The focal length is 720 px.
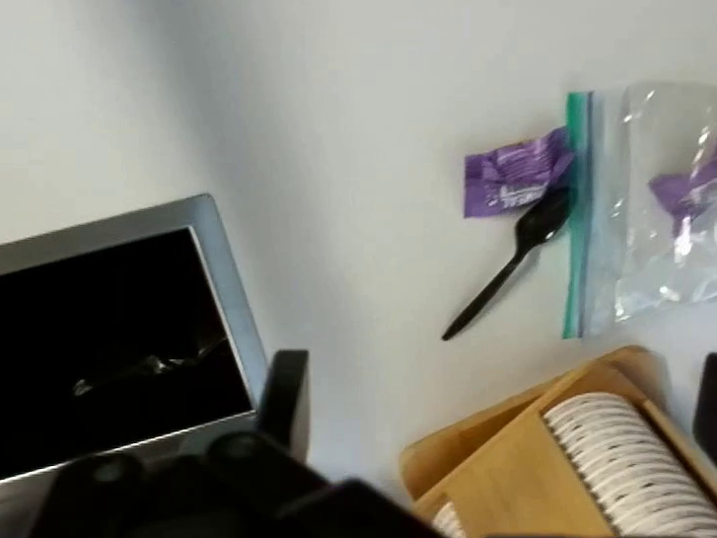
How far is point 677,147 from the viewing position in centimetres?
47.2

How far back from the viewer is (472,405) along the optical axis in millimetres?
562

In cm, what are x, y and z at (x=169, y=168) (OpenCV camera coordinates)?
(-10.9, -5.7, 41.9)

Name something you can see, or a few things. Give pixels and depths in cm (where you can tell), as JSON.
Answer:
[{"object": "clear zip bag", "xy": [607, 230]}, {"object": "black spoon", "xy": [507, 265], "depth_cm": 49.4}]

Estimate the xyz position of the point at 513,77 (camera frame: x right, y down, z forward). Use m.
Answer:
(0.091, -0.112, 0.430)

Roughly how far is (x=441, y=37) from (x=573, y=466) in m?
0.295

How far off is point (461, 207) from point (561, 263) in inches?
3.65

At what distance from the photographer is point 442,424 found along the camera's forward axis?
567 millimetres

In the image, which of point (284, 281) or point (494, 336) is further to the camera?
point (494, 336)

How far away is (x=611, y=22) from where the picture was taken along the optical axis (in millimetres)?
425

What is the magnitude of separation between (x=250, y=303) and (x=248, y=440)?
363mm

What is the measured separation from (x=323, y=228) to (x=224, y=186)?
6.8 cm

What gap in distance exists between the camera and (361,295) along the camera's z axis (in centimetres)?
48.9

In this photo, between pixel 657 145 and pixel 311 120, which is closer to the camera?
pixel 311 120

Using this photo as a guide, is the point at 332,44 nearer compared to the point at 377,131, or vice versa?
the point at 332,44

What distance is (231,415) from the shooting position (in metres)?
0.518

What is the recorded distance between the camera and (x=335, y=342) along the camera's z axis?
505 millimetres

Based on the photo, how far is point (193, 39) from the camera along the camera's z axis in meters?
0.387
